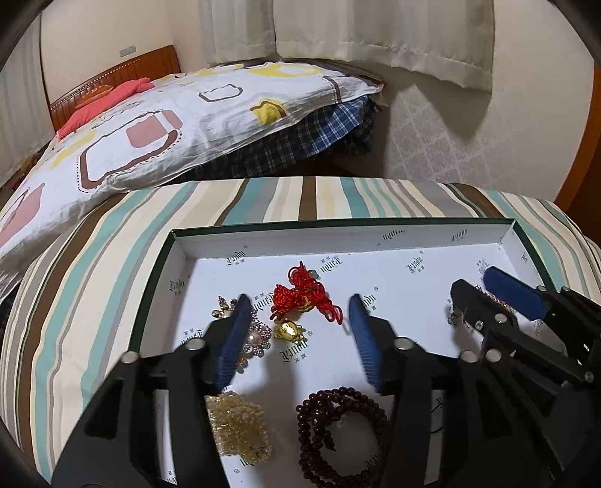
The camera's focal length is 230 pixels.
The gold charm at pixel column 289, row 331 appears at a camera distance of 6 inches.
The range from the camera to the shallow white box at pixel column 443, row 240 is 7 inches.
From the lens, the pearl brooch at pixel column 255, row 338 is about 6 inches away.
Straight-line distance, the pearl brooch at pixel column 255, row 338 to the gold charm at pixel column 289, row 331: 1 inch.
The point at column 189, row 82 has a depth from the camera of 30 inches.
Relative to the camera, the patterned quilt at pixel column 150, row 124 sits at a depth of 16 inches.
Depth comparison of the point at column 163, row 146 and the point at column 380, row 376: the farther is the point at column 163, row 146.
